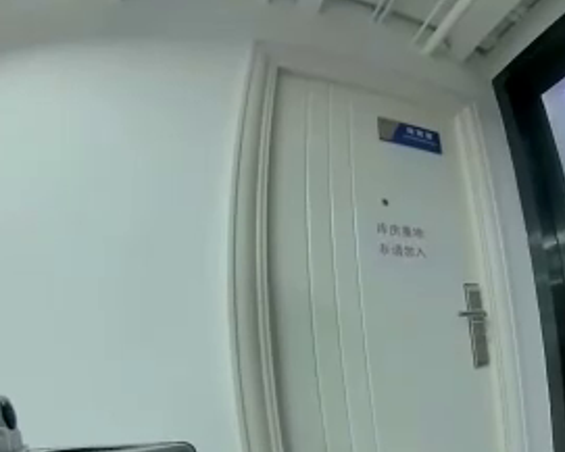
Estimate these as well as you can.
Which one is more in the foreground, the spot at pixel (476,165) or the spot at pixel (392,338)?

the spot at pixel (392,338)

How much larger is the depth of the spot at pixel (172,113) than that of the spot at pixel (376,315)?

17.7 centimetres

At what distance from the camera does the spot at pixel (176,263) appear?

93.3 centimetres

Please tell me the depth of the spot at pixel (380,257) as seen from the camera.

104.8 centimetres

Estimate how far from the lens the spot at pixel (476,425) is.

80.3 centimetres

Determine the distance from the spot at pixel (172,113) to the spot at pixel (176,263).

51.0 centimetres

